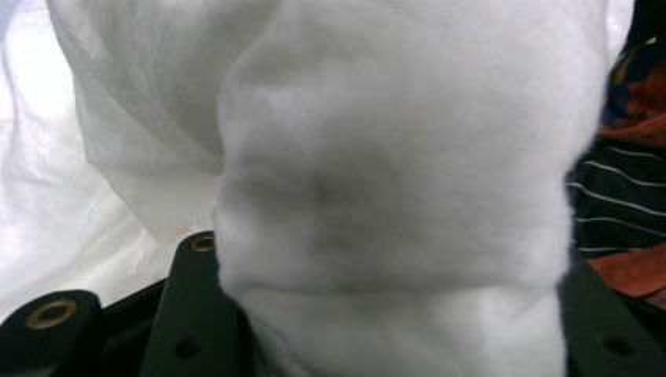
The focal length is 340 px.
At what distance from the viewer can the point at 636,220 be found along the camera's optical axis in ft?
1.040

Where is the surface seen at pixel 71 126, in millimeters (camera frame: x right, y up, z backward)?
(-206, 49, -266)

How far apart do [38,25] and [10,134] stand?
94 millimetres

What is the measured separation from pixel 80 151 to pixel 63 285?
10.1 centimetres

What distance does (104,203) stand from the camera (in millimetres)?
264

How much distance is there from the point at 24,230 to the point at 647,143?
0.566 m

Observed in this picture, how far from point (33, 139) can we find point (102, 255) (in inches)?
4.15

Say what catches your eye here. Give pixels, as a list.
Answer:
- stuffing (393,220)

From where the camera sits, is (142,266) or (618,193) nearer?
(142,266)

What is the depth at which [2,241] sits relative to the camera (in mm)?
243

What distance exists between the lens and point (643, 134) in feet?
1.136

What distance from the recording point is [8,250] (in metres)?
0.243

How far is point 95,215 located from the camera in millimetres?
261

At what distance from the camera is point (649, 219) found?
31.9 centimetres

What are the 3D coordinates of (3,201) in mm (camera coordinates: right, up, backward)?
(-242, -10, -249)

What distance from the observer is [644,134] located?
1.136ft

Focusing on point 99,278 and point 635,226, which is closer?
point 99,278
